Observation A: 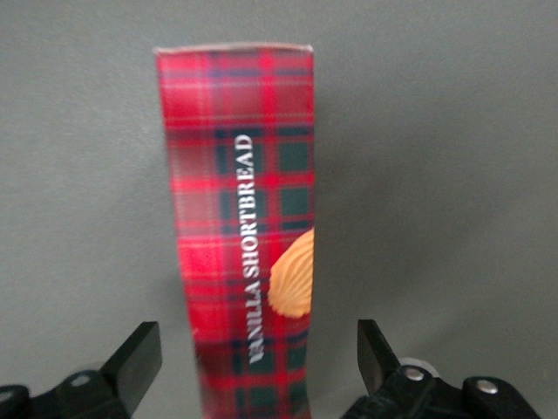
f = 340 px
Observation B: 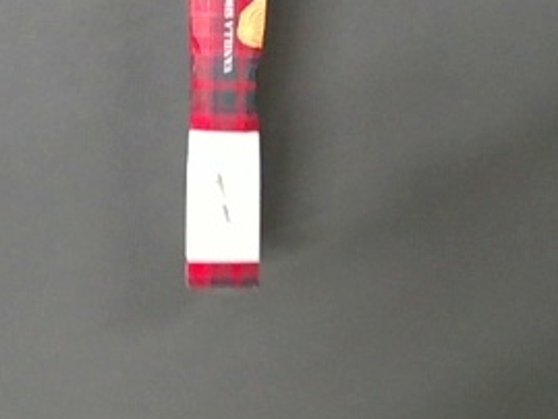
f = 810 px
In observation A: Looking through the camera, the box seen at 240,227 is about 93 millimetres away.
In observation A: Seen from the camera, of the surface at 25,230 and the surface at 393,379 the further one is the surface at 25,230.
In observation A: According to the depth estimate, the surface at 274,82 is 85 millimetres from the camera.
